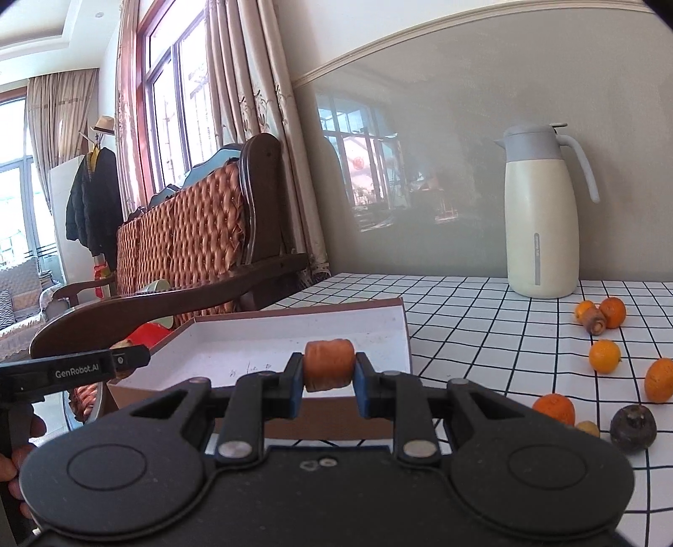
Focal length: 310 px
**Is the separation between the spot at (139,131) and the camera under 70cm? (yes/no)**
No.

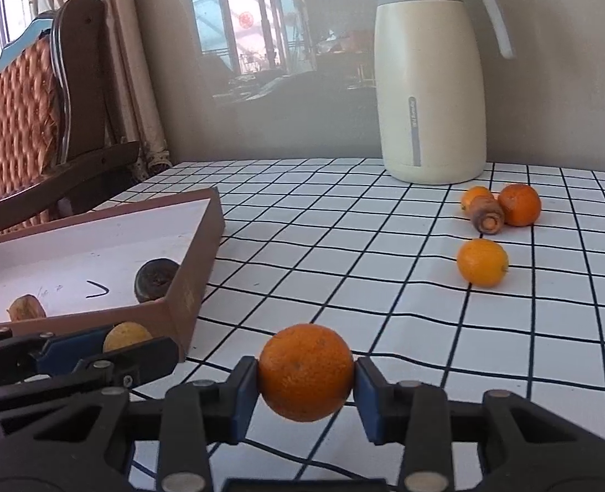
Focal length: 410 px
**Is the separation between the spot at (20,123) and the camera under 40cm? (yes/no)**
No.

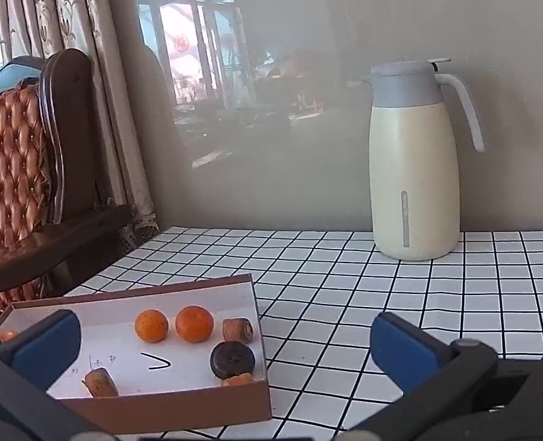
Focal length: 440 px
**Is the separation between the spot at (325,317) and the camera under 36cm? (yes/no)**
No.

